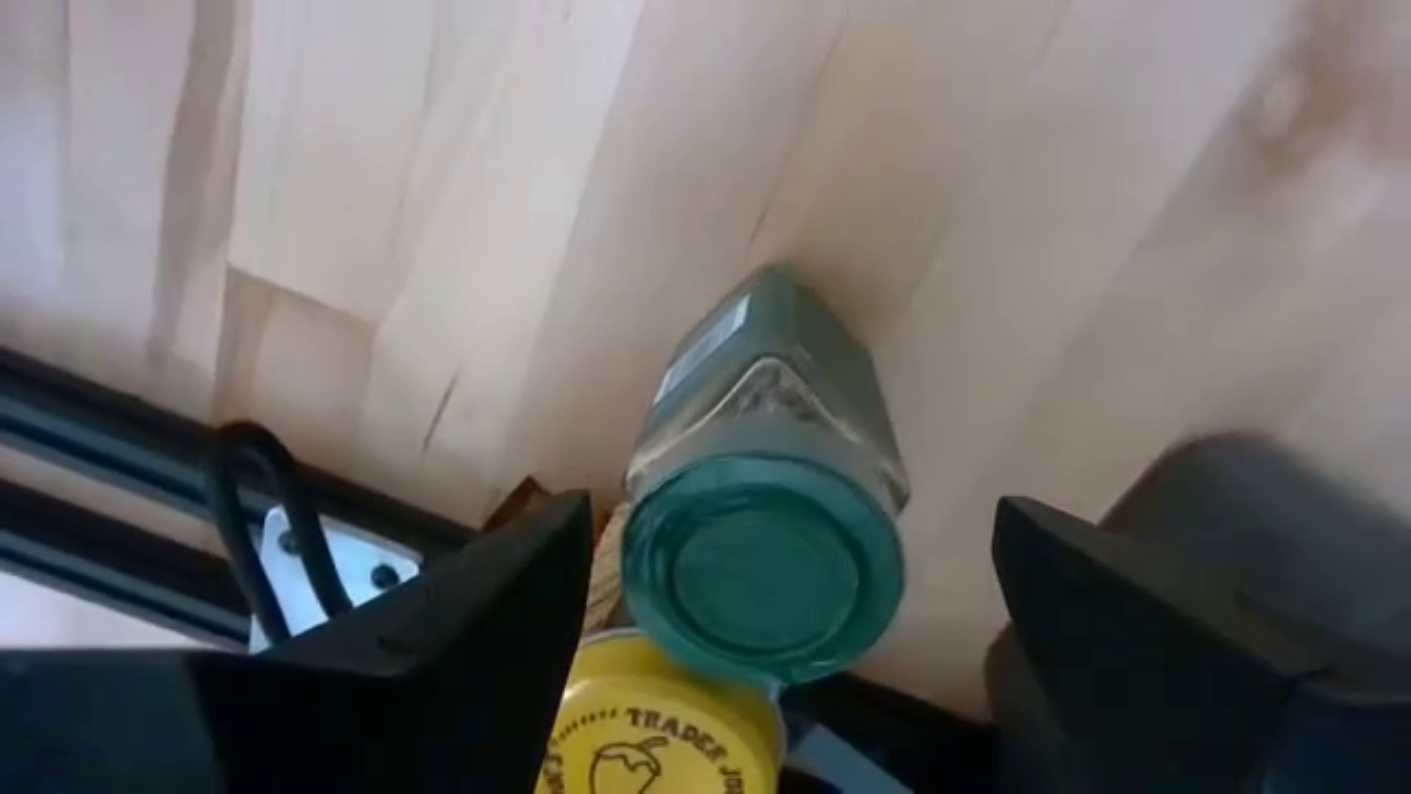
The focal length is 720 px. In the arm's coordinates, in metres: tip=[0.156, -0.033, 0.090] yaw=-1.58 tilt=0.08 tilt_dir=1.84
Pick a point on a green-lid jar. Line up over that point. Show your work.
Green-lid jar: at (763, 556)
Going straight down, the gripper lands at: (778, 528)
Offset right in the image ~ -0.002 m
Offset up in the image ~ -0.003 m
Image right, in the arm's axes = (cos(yaw), sin(yaw)) = (cos(-1.58), sin(-1.58)) = (-0.009, -1.000)
Image up, in the arm's axes = (-sin(yaw), cos(yaw)) = (1.000, -0.009)
Move = offset right * image right + offset up * image up = -0.002 * (-0.009, -1.000) + (-0.003) * (1.000, -0.009) = (-0.003, 0.002) m
Goal = tip + move = (0.156, -0.033) + (-0.003, 0.002) = (0.153, -0.031) m
Distance to move = sqrt((-0.003)**2 + 0.002**2) = 0.004 m
Lined up before moving (within 0.02 m)? 0.004 < 0.02, so yes
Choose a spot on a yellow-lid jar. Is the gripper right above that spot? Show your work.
Yellow-lid jar: at (662, 739)
Going straight down, the gripper lands at: (778, 528)
Offset right in the image ~ -0.019 m
Offset up in the image ~ -0.043 m
Image right, in the arm's axes = (cos(yaw), sin(yaw)) = (cos(-1.58), sin(-1.58)) = (-0.009, -1.000)
Image up, in the arm's axes = (-sin(yaw), cos(yaw)) = (1.000, -0.009)
Move = offset right * image right + offset up * image up = -0.019 * (-0.009, -1.000) + (-0.043) * (1.000, -0.009) = (-0.043, 0.019) m
Goal = tip + move = (0.156, -0.033) + (-0.043, 0.019) = (0.113, -0.014) m
Distance to move = sqrt((-0.043)**2 + 0.019**2) = 0.047 m
Lined up (within 0.02 m)? 0.047 >= 0.02, so no
